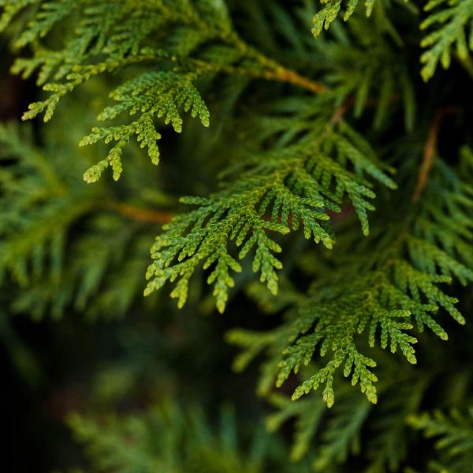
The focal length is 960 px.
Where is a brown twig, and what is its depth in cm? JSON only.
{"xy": [430, 150], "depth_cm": 36.7}
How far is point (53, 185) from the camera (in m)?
0.453
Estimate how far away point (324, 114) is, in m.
0.363
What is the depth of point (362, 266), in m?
0.341
